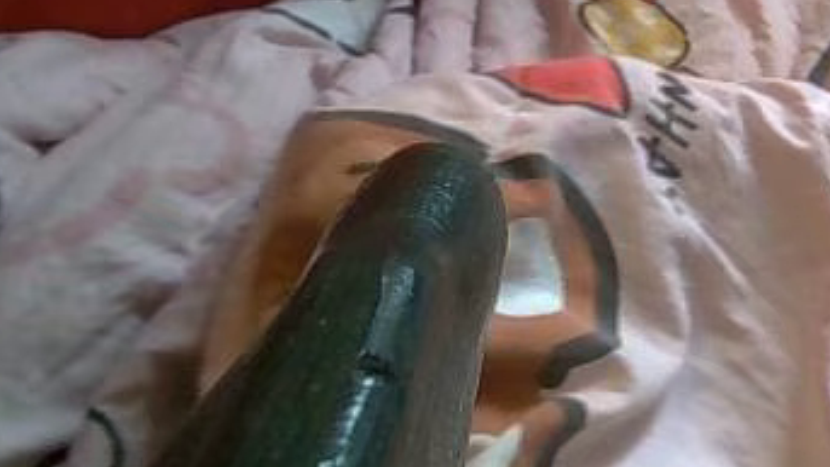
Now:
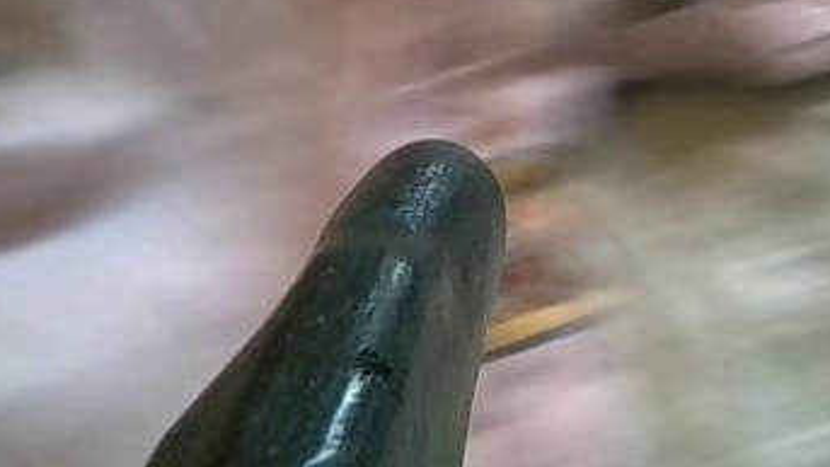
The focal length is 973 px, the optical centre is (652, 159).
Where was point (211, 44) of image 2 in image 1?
[736, 305]
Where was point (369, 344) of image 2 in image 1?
on the gripper
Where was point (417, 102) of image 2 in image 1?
out of view
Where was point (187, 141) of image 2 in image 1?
[722, 387]
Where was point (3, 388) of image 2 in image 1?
out of view
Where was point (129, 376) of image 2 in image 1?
out of view
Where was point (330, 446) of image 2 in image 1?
on the gripper
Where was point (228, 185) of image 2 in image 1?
[747, 424]
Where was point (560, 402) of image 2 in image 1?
out of view
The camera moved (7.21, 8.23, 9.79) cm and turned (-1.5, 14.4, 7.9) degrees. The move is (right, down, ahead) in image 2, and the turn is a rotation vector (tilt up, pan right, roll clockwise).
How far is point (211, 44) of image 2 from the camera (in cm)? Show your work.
Same point in image 1: (736, 305)
Lens distortion: small
Without the rotation = (736, 305) rotated by (1.5, -14.4, -7.9) degrees = (508, 284)
Disparity in x = 508 - 211 = 297 px
Pixels from centre = 508 - 652 = -144 px
Depth = (focal length * move right - pixels from centre * move ahead) / disparity = (973 * 7.21 - (-144) * 9.79) / 297 = (7015.33 - (-1409.76)) / 297 = 8425.09 / 297 = 28.4 cm
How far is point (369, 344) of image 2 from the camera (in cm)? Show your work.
Same point in image 1: it moves with the camera, so can't triangulate
Estimated depth ≈ 6.6 cm
